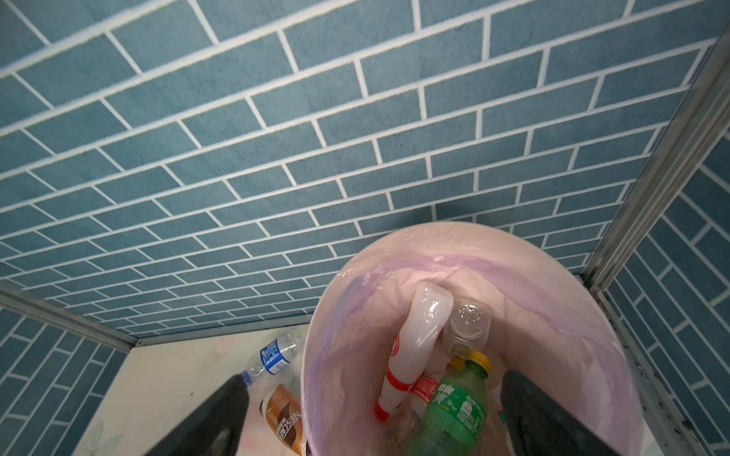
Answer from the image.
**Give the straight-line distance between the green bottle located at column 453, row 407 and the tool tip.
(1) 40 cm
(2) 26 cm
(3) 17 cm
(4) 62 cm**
2

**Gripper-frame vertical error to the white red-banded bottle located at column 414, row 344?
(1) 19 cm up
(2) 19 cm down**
2

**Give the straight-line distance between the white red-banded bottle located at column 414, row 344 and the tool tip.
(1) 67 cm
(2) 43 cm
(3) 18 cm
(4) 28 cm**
4

